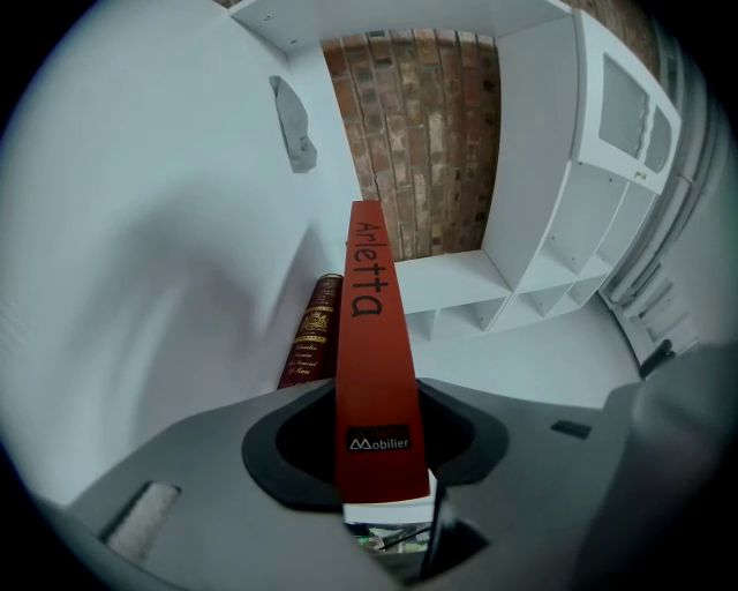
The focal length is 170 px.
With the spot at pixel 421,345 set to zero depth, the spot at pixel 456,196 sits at -0.172 metres.
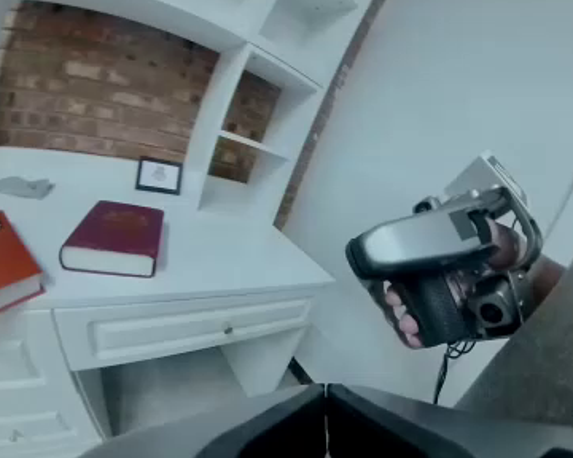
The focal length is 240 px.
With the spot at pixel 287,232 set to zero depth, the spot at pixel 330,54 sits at -0.534 metres.
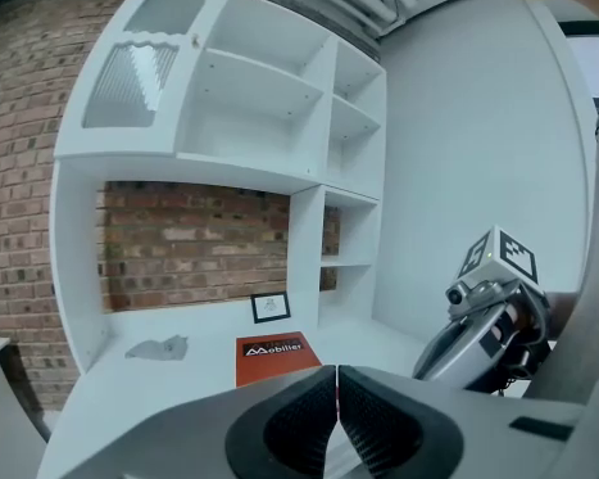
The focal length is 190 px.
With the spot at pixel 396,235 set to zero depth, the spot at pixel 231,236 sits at -0.184 metres.
